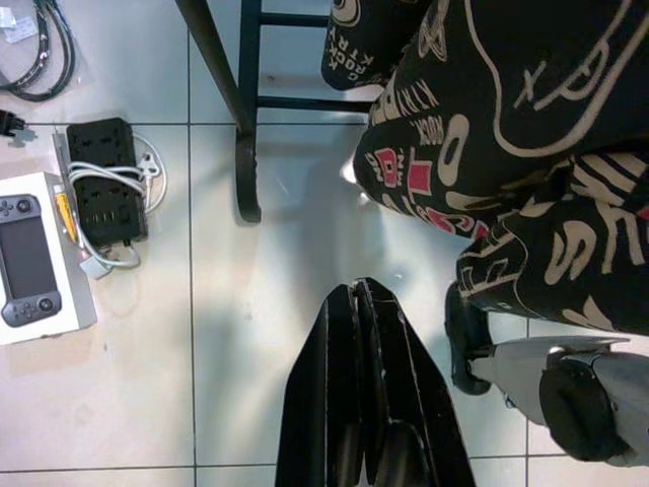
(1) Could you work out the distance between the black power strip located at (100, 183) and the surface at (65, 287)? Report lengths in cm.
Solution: Roughly 16.7 cm in a straight line.
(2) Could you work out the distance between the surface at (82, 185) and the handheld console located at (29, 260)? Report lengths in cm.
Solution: Roughly 13.8 cm in a straight line.
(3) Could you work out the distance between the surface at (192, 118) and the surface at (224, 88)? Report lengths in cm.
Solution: Roughly 36.7 cm in a straight line.
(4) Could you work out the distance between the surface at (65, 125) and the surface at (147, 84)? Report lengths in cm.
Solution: Roughly 14.3 cm in a straight line.
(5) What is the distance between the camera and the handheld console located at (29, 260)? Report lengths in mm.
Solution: Looks like 620 mm.
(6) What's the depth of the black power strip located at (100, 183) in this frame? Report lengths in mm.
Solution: I'd estimate 622 mm.
